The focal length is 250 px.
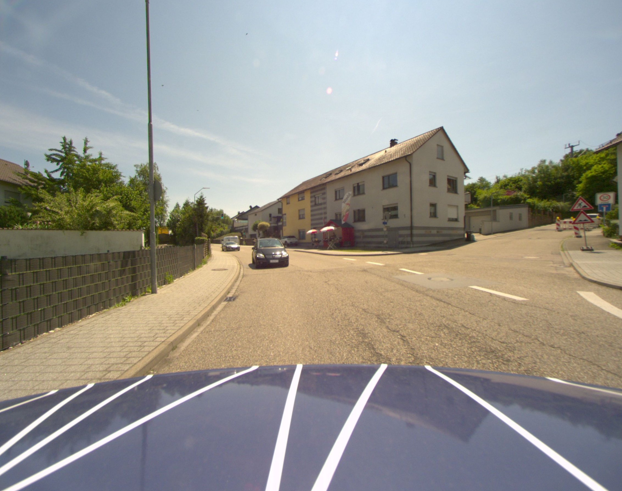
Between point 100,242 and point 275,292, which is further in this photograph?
point 100,242

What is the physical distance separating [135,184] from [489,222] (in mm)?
36735

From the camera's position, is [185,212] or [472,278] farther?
[185,212]

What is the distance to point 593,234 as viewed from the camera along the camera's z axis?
22.8m

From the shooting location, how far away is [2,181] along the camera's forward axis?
20.1 metres

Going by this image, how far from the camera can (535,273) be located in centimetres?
949

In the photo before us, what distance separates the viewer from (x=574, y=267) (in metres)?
10.1

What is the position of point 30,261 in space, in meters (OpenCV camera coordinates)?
(-15.09, 0.84, 12.75)

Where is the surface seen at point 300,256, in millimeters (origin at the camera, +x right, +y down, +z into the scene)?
(-930, 893, 20496)

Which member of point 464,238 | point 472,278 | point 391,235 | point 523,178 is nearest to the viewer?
point 472,278

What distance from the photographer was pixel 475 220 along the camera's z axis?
33609 mm

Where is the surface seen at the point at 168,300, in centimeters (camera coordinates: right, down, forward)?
(-379, 145, 647)

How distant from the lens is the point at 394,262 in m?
13.8

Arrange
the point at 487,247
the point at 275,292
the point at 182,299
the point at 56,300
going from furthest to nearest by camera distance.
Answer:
the point at 487,247
the point at 275,292
the point at 182,299
the point at 56,300

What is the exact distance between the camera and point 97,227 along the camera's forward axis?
43.9ft

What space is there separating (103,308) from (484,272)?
1210cm

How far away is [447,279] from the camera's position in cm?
888

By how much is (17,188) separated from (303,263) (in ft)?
94.4

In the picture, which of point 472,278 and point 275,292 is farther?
point 472,278

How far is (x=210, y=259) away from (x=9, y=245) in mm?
10359

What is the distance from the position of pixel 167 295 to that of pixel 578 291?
1086 cm

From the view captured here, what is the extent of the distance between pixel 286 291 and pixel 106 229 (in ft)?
46.0

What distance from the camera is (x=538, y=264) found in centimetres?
1191
